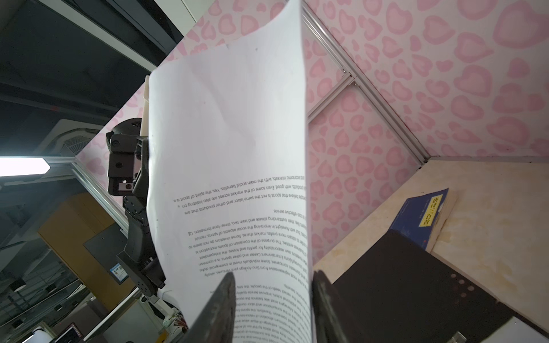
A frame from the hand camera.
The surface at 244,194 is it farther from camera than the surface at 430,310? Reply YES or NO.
NO
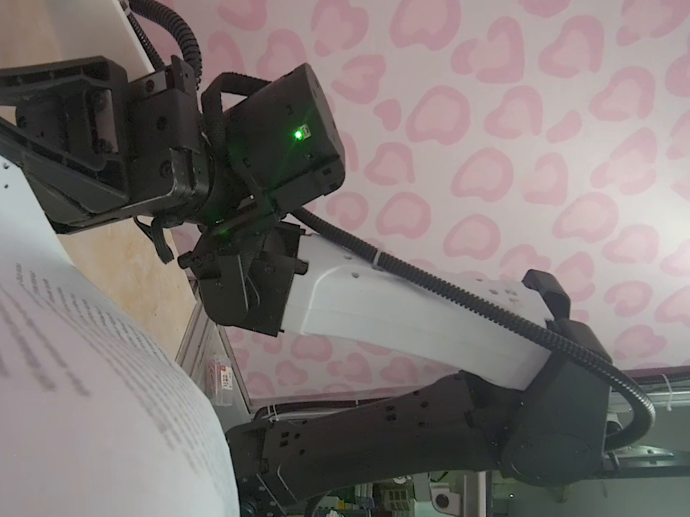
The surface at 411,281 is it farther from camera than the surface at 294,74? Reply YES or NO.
YES
